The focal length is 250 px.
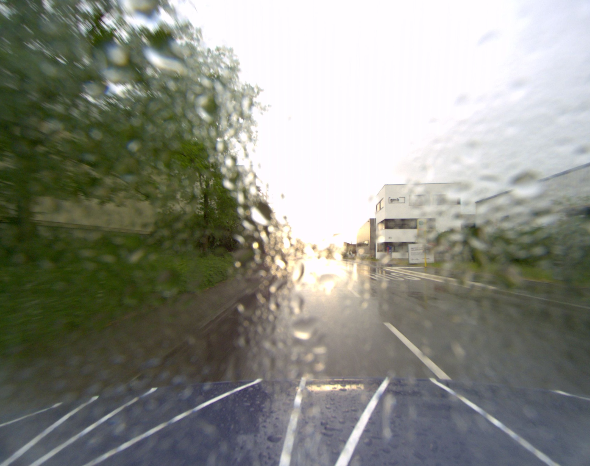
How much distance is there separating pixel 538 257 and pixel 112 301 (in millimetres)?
17771

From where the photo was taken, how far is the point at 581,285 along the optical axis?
27.2ft

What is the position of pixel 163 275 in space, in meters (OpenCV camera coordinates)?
(-4.06, 1.34, 7.85)

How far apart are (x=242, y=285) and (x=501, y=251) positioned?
15.6m

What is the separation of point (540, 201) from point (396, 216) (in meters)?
22.9

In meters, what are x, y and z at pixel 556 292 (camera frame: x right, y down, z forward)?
(9.69, 2.19, 8.70)

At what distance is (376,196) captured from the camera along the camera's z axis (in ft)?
160

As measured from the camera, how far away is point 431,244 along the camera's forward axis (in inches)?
839

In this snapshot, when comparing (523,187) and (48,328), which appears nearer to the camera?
(48,328)

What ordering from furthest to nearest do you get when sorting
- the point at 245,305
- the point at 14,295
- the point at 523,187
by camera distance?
the point at 523,187 → the point at 245,305 → the point at 14,295

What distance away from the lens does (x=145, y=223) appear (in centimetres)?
1441

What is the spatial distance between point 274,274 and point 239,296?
940 centimetres

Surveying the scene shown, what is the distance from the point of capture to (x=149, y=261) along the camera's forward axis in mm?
8490

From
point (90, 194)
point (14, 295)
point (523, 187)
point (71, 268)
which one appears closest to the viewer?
point (14, 295)

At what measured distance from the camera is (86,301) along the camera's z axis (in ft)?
16.0

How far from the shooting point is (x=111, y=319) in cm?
538

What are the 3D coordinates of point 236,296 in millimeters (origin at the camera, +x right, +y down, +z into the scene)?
(-2021, 2242, 8727)

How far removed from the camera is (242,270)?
16.6m

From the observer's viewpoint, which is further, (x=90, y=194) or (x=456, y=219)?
(x=456, y=219)

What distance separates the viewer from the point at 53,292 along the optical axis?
14.4 ft

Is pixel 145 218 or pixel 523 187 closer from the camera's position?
pixel 145 218

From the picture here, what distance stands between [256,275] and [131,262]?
8.10 metres

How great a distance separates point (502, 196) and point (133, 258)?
85.3ft
